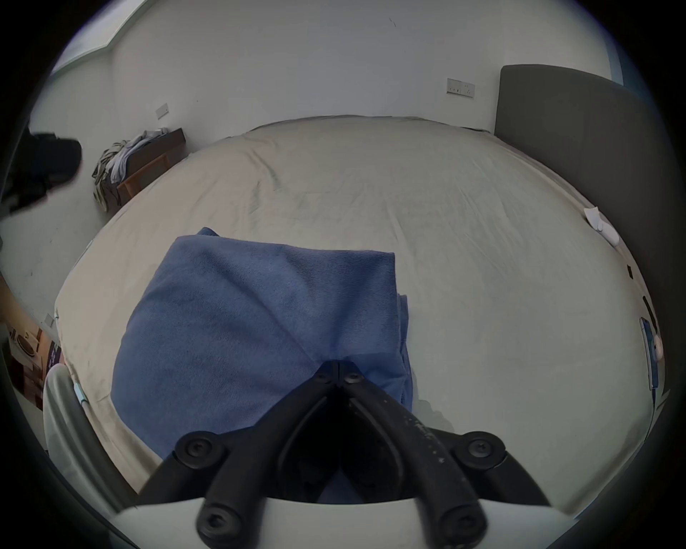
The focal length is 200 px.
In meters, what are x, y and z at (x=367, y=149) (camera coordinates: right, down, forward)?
(0.059, -0.303, 0.429)

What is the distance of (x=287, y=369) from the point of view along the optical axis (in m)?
0.110

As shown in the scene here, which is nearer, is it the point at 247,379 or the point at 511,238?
the point at 247,379

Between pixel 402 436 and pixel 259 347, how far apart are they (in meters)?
0.094

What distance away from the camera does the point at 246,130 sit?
1071 millimetres

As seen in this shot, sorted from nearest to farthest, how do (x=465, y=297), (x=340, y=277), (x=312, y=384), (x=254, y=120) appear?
(x=312, y=384) → (x=340, y=277) → (x=465, y=297) → (x=254, y=120)

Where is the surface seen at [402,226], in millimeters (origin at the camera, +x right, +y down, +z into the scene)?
(67, -55, 221)

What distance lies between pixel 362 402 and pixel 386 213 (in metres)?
0.218

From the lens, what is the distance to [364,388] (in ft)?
0.254

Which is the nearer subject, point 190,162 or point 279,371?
point 279,371

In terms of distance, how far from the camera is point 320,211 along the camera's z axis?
0.820 feet

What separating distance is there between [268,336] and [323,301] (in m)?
0.043

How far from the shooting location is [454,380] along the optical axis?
4.52 inches

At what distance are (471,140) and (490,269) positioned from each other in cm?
76.4

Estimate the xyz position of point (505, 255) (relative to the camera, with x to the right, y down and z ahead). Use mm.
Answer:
(187, -23, 184)

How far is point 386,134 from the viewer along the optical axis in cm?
55.3

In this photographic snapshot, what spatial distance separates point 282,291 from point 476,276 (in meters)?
0.174

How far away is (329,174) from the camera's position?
32.9cm

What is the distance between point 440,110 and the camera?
850mm

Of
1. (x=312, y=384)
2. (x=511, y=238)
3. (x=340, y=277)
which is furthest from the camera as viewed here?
(x=511, y=238)

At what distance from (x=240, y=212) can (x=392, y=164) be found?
28.9cm

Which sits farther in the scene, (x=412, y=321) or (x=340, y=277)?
(x=412, y=321)

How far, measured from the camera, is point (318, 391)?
0.076 m
